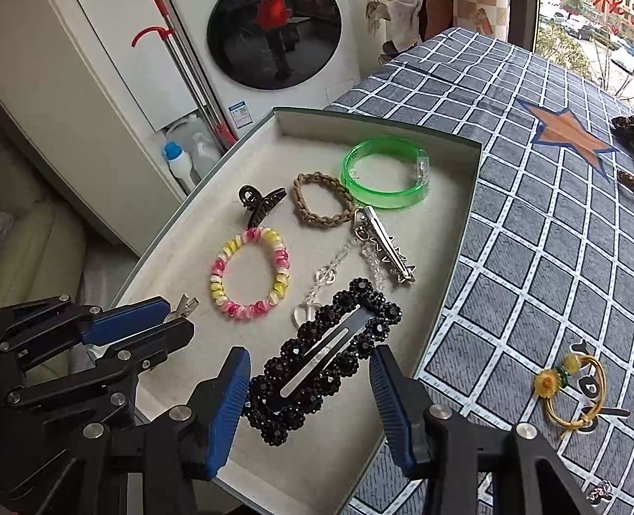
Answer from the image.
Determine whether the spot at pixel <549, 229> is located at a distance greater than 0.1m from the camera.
Yep.
